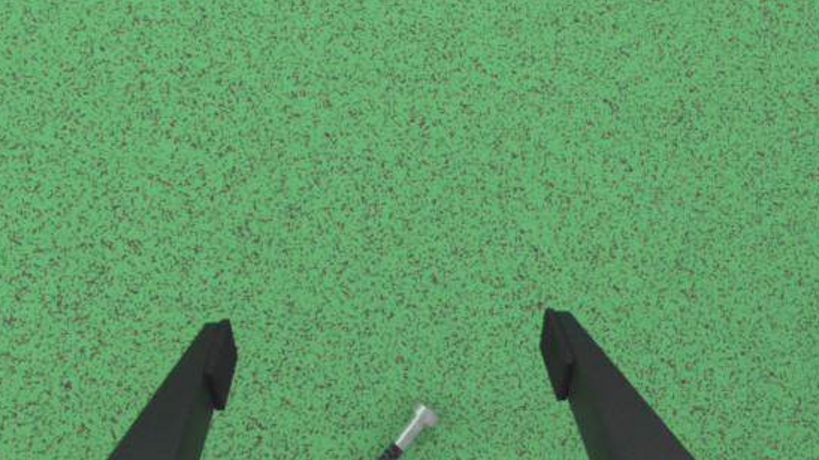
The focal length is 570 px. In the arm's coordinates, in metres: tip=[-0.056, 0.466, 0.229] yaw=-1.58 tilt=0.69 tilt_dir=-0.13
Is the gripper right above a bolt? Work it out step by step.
Bolt: at (399, 442)
Spot straight below the gripper: (352, 293)
Error right in the picture ≈ 0.020 m
Error up in the picture ≈ -0.068 m
Picture right, in the arm's axes = (cos(yaw), sin(yaw)) = (cos(-1.58), sin(-1.58)) = (-0.009, -1.000)
Picture up, in the arm's axes = (-sin(yaw), cos(yaw)) = (1.000, -0.009)
Move = error right * picture right + error up * picture up = 0.020 * (-0.009, -1.000) + (-0.068) * (1.000, -0.009) = (-0.068, -0.019) m
Goal = tip + move = (-0.056, 0.466) + (-0.068, -0.019) = (-0.124, 0.447) m
Distance to move = sqrt((-0.068)^2 + (-0.019)^2) = 0.071 m
Lined up (within 0.02 m)? 0.071 >= 0.02, so no
